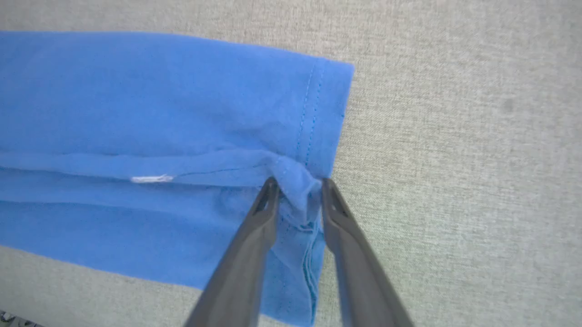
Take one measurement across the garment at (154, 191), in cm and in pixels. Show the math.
Physical size ≈ 13.3 cm
Endpoints: (141, 277), (179, 35)
Apparent size = √((179 - 141)² + (277 - 35)²) = 245 px
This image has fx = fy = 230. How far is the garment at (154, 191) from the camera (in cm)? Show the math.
Distance = focal length · physical size / apparent size = 230 · 13.3 / 245 = 12.5 cm
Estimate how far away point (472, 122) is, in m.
0.112
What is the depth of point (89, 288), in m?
0.137
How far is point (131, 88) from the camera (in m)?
0.116
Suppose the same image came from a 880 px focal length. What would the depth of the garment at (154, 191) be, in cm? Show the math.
Distance = focal length · physical size / apparent size = 880 · 13.3 / 245 = 47.8 cm
